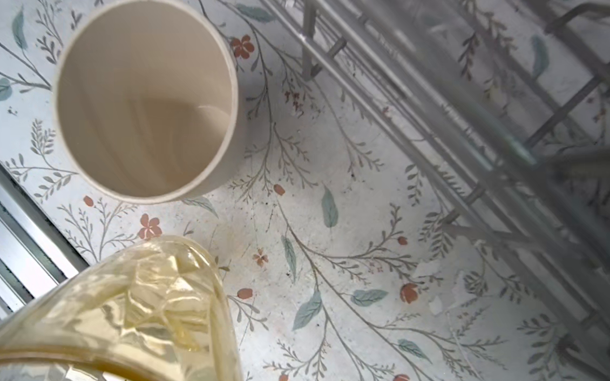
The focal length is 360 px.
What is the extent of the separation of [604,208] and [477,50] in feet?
0.39

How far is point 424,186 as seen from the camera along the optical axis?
25.0cm

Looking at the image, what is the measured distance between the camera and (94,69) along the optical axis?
0.515 ft

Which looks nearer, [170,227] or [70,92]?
[70,92]

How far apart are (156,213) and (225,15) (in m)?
0.13

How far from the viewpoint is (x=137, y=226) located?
0.24m

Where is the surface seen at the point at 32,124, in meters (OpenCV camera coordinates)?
(-0.198, -0.045, 0.242)

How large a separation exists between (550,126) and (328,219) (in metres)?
0.14

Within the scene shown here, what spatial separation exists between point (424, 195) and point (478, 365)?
0.11 metres

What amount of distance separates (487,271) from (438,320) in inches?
1.67

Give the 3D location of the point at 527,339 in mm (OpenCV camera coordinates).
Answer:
(139, 90, 248)

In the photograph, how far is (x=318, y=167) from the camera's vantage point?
0.815 ft

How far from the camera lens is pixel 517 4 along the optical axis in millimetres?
256

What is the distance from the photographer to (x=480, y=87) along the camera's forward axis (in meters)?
0.25

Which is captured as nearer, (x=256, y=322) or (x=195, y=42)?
(x=195, y=42)

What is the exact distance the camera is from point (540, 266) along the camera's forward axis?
250mm

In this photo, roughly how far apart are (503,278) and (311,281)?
0.12m

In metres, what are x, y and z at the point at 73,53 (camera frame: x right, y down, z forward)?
(-0.097, -0.053, 0.144)

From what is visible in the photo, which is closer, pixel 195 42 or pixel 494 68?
pixel 195 42

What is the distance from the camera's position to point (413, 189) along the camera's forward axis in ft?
0.82

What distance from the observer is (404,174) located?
250mm
